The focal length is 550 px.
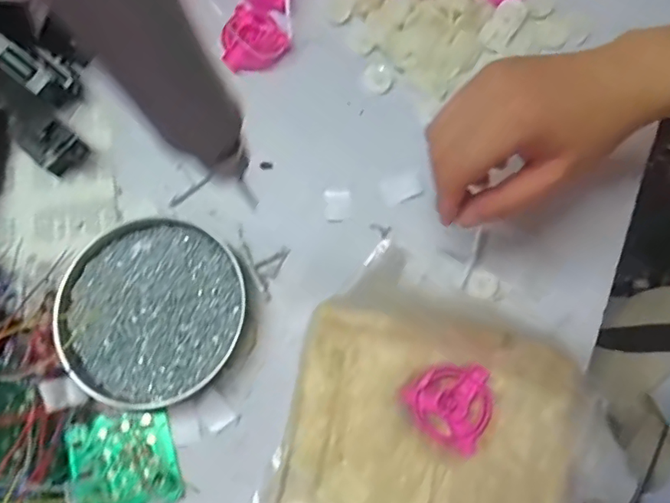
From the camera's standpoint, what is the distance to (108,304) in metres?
0.402

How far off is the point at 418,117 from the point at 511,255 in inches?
5.10

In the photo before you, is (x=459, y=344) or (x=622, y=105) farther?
(x=459, y=344)

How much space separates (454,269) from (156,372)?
0.228 metres

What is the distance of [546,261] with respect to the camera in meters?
0.398

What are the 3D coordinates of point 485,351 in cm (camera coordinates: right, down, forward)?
(9.9, 6.6, 35.3)

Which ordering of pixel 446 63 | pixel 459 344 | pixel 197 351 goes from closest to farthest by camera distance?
pixel 459 344 < pixel 197 351 < pixel 446 63

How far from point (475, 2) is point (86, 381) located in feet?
1.353

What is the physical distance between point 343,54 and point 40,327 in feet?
1.032

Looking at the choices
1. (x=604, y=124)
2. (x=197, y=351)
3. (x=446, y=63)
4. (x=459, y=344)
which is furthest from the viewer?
(x=446, y=63)

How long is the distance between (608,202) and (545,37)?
14.5cm

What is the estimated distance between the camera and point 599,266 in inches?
15.26

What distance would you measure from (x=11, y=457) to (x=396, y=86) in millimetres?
381

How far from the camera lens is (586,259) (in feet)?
1.282

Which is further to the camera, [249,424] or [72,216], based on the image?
[72,216]

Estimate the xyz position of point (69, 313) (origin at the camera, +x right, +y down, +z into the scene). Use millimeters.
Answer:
(-194, 46, 404)

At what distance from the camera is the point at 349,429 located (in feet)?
1.169

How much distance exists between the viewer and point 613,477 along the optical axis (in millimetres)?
325

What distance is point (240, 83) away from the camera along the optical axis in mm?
461

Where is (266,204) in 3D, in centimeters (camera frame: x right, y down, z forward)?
(-5.3, -3.7, 43.0)

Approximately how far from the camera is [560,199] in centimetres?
39.9

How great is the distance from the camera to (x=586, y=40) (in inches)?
16.85

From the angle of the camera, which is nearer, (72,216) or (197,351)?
(197,351)
